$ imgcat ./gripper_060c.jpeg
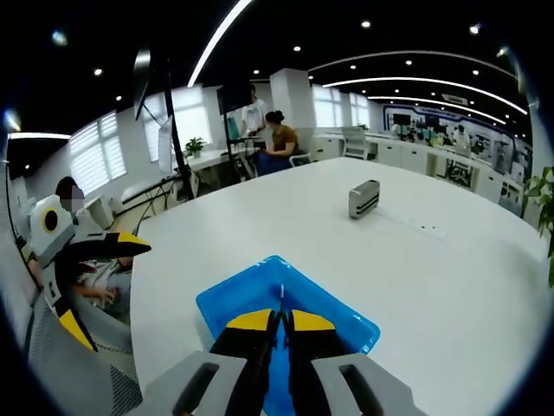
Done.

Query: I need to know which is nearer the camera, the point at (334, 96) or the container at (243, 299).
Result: container at (243, 299)
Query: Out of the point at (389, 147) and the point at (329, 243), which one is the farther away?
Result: point at (389, 147)
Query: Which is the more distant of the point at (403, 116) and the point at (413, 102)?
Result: point at (413, 102)
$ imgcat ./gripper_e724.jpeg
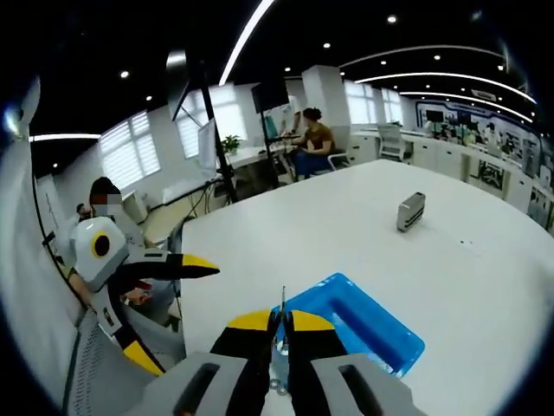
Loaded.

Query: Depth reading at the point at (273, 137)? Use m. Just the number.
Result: 1.77
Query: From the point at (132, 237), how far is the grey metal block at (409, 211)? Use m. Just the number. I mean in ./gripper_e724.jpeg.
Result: 1.20
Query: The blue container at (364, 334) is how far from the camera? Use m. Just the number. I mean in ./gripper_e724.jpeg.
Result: 0.19
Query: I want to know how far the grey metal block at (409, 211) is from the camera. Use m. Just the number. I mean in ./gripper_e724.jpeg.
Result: 0.33
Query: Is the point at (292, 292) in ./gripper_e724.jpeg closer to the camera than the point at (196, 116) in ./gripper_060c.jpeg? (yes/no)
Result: Yes.
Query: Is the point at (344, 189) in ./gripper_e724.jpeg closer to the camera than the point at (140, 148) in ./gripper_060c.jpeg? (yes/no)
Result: Yes.
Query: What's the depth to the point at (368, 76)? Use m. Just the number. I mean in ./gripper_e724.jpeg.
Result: 3.51
